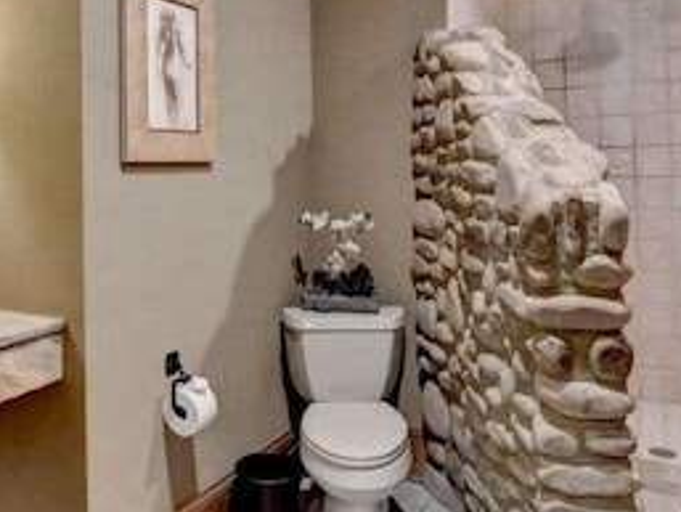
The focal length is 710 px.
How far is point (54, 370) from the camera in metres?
1.96

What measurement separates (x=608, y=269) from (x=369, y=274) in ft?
4.21

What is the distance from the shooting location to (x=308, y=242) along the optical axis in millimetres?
3187

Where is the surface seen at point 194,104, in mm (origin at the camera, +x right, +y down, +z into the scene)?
(-506, -522, 2331)

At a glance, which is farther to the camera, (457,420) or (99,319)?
(457,420)

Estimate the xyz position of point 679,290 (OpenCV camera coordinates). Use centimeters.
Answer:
(177, 14, 413)

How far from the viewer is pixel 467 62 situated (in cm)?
256

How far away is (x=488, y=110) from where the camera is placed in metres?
2.41

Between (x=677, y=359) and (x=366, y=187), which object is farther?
(x=677, y=359)

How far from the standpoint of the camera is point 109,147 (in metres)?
2.00

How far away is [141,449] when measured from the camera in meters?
2.22

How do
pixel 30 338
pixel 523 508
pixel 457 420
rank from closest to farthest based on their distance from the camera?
pixel 30 338 < pixel 523 508 < pixel 457 420

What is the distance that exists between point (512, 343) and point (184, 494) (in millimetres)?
1168

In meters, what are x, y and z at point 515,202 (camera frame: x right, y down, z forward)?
(0.48, -0.17, 2.10)

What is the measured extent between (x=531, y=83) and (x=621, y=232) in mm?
1090

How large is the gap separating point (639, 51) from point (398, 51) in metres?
1.71

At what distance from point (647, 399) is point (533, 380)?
246 centimetres

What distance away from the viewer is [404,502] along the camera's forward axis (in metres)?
3.00

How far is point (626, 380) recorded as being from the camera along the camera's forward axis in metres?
1.98

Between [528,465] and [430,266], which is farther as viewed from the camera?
[430,266]

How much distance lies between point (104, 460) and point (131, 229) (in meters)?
0.67

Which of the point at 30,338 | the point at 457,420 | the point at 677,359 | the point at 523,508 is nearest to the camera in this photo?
the point at 30,338

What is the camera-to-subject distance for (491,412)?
2456 mm
